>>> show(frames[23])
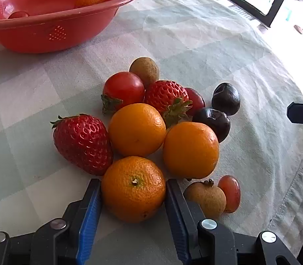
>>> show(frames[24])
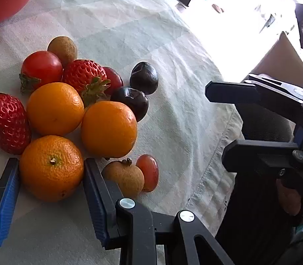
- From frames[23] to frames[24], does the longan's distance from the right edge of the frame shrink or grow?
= grow
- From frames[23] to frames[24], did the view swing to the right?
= yes
